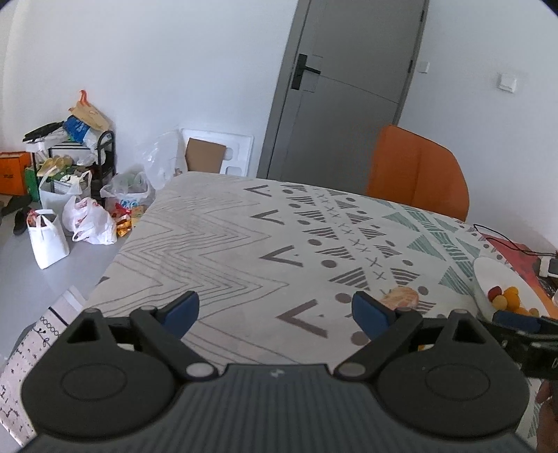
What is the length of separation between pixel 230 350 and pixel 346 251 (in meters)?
0.196

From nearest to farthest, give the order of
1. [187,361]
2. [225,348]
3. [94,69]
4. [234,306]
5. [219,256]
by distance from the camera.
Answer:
[187,361] < [225,348] < [234,306] < [219,256] < [94,69]

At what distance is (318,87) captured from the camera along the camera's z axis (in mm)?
1407

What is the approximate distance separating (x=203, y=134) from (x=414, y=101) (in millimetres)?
1393

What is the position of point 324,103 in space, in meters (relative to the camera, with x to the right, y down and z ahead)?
(0.299, -0.811, 1.465)

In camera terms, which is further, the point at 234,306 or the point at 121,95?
the point at 121,95

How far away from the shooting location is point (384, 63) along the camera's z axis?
133.6cm

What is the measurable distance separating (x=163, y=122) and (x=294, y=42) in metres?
0.935

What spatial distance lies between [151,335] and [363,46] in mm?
1802

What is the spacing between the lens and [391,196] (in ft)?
2.377

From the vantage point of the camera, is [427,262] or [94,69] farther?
[94,69]

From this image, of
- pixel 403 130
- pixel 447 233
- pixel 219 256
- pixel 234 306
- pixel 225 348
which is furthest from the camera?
pixel 403 130

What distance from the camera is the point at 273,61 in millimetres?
1297

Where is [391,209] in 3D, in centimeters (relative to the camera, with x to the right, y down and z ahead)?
(23.0, -4.6, 48.4)

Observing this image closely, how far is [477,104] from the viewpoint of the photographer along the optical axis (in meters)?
0.885

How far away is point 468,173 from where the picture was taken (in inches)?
39.41

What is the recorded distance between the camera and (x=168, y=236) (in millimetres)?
268

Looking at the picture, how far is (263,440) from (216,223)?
289 millimetres

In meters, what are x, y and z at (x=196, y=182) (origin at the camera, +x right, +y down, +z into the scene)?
(-0.130, -0.082, 0.400)

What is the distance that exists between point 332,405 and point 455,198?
973 mm

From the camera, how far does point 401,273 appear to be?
0.300m

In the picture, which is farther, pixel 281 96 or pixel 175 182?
pixel 281 96

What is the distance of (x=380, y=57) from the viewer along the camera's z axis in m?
1.311
